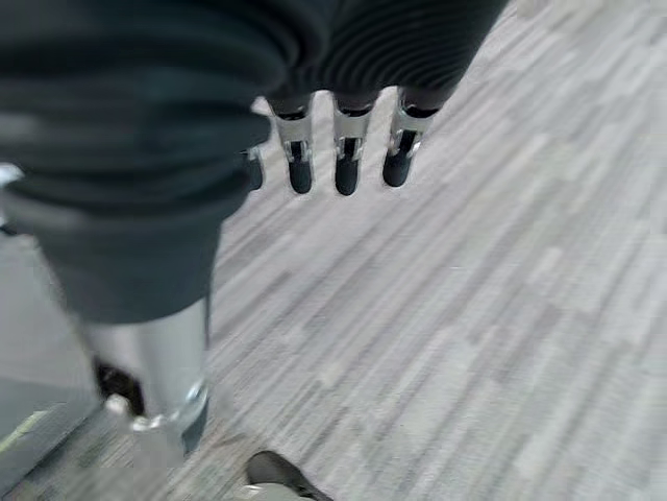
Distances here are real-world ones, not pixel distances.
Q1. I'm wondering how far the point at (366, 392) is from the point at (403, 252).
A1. About 0.304 meters

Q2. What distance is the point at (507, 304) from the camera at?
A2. About 0.663 meters

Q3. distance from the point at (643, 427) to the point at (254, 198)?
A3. About 0.870 meters

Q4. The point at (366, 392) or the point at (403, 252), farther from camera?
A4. The point at (403, 252)

